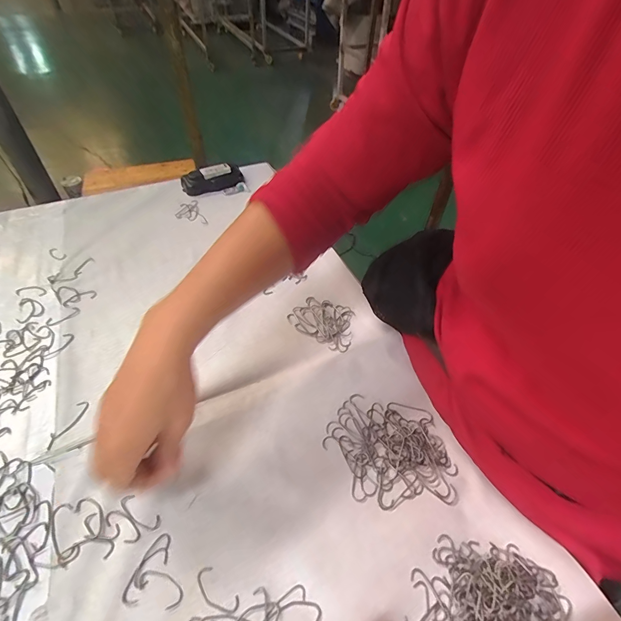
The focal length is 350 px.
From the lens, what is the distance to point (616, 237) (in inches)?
5.80

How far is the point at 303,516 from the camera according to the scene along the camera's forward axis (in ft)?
0.98

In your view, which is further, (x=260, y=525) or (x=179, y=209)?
(x=179, y=209)

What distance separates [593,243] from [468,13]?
0.424ft

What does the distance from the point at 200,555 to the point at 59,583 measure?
0.340 feet

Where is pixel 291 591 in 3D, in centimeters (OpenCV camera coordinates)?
(-1.5, 21.2, 26.6)

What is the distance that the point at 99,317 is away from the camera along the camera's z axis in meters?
0.44

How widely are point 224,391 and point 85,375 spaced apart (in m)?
0.15

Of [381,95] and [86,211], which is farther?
[86,211]

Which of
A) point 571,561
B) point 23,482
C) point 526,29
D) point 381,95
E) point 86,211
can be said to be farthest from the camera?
point 86,211

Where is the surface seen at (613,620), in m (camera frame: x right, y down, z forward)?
(0.218, 0.224, 0.254)

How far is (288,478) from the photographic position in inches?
12.50

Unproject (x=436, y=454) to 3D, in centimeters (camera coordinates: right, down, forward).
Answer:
(12.0, 13.8, 33.4)

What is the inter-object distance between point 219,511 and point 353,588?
0.12 m

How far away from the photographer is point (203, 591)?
0.871 ft

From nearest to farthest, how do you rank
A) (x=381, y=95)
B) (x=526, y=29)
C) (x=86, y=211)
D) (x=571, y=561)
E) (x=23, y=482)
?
(x=526, y=29) → (x=381, y=95) → (x=571, y=561) → (x=23, y=482) → (x=86, y=211)

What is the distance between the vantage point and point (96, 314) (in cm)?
44.2

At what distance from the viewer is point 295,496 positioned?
1.010 ft

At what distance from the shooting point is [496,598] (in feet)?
0.84

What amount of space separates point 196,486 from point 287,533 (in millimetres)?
89

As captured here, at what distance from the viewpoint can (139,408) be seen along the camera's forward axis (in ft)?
0.78

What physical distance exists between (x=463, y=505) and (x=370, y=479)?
0.269ft

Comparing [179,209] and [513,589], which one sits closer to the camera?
[513,589]
